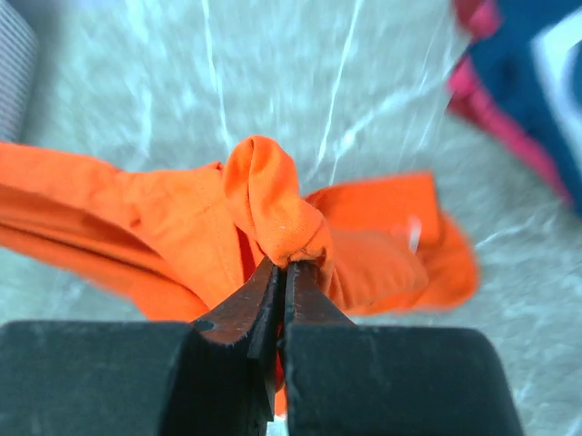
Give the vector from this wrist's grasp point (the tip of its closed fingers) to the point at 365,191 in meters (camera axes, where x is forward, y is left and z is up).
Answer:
(0.218, -0.074, 0.044)

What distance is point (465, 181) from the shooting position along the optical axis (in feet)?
1.193

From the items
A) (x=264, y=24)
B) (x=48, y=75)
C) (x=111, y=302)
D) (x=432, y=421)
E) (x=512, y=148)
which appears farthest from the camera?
(x=48, y=75)

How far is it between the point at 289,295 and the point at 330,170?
0.313 meters

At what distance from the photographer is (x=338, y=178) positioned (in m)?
0.395

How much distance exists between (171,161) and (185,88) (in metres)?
0.102

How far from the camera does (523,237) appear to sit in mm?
340

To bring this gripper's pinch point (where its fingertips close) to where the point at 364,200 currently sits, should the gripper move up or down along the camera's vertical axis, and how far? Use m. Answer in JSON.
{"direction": "up", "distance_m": 0.035}

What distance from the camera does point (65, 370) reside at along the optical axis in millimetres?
31

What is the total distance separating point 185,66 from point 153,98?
0.060 meters

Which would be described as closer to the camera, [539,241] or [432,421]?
[432,421]

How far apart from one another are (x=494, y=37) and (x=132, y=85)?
44.1cm

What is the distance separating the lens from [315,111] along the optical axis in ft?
1.375

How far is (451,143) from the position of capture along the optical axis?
1.231 feet

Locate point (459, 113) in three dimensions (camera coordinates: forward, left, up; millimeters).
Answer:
(369, -168, 107)

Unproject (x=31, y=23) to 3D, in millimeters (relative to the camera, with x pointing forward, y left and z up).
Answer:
(564, 425, 307)

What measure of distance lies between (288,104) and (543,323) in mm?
347

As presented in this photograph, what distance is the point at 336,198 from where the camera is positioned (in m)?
0.370

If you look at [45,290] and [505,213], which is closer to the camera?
[505,213]

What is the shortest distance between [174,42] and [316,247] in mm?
477

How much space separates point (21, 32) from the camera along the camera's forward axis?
52.2 centimetres

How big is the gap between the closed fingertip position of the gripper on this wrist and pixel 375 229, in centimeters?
20.5

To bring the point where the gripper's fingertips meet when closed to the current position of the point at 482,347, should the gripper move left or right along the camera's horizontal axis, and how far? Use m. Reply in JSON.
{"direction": "right", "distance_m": 0.022}

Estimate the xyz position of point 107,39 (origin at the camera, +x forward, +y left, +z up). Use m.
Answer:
(0.520, 0.280, 0.260)

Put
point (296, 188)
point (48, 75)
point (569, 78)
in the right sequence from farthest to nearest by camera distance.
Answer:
1. point (48, 75)
2. point (569, 78)
3. point (296, 188)

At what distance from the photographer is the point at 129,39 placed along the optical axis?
511mm
